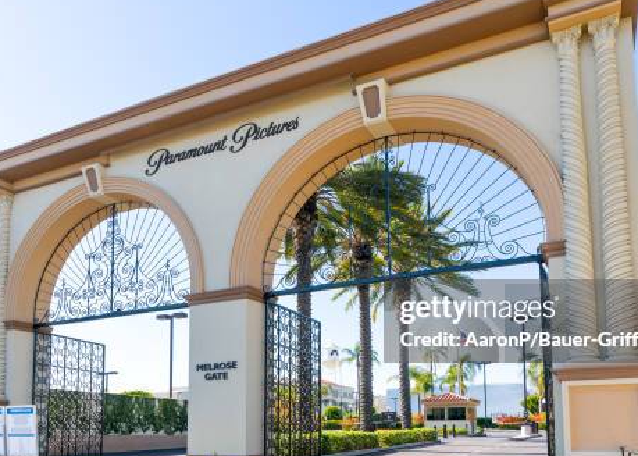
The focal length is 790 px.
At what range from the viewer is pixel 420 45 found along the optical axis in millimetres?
15904

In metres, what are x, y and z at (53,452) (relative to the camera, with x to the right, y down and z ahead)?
(-7.59, 6.42, 22.51)

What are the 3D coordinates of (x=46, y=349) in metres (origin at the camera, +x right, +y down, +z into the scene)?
(-7.78, 3.47, 22.45)

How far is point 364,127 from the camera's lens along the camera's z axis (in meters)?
16.7

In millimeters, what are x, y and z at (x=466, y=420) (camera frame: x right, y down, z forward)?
(10254, 13405, 55263)

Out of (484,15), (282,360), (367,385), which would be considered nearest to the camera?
(484,15)

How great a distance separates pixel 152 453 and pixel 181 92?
1485 centimetres

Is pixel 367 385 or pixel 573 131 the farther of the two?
pixel 367 385

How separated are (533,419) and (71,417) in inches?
1610

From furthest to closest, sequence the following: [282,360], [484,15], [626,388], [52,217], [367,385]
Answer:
[367,385]
[52,217]
[282,360]
[484,15]
[626,388]

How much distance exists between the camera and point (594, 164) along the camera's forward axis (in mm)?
13720

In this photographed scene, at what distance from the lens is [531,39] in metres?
15.0

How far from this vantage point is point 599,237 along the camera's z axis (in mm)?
13443

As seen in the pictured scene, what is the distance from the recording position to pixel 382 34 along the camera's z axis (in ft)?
53.0

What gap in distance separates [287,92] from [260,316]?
200 inches

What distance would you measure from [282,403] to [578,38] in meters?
10.0

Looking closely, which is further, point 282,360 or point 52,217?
point 52,217

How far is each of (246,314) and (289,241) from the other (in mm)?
11162

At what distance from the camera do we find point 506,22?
49.5 feet

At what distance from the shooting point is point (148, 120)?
19.4 meters

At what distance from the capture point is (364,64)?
16.6 meters

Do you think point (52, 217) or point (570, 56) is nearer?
point (570, 56)

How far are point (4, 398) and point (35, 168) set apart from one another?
629 cm
